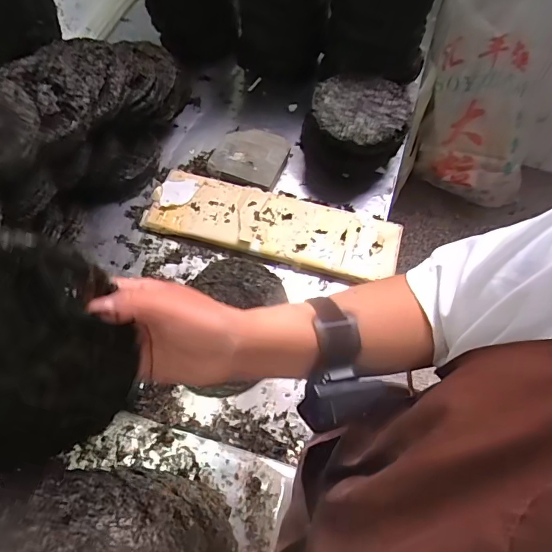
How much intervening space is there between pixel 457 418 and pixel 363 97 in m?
0.797

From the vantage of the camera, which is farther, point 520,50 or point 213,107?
point 520,50

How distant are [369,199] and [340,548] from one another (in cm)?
77.0

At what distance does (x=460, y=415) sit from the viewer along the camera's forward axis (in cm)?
25.7

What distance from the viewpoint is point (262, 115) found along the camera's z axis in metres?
1.079

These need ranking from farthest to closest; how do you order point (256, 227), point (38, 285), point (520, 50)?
1. point (520, 50)
2. point (256, 227)
3. point (38, 285)

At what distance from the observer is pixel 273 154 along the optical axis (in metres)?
0.987

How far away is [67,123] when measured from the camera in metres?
0.704

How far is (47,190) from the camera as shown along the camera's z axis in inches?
28.13

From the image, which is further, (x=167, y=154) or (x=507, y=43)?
(x=507, y=43)

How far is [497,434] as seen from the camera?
23.2 centimetres

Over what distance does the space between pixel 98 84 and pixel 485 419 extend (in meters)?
0.812

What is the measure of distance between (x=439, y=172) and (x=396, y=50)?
25.87 inches

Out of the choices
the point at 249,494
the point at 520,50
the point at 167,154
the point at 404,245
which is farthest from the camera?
the point at 404,245

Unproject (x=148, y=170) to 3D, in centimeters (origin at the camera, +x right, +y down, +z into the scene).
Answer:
(-27.5, -22.6, 93.6)

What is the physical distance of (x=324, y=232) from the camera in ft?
2.906

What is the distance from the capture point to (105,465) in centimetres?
63.3

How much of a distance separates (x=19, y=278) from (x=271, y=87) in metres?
1.007

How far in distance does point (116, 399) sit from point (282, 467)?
0.444 m

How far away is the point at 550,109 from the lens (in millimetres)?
1721

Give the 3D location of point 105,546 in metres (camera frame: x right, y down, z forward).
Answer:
(-0.111, 0.176, 0.267)

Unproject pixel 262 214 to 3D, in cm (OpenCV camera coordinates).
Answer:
(-2.8, -12.5, 90.0)

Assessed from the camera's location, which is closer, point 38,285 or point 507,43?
point 38,285
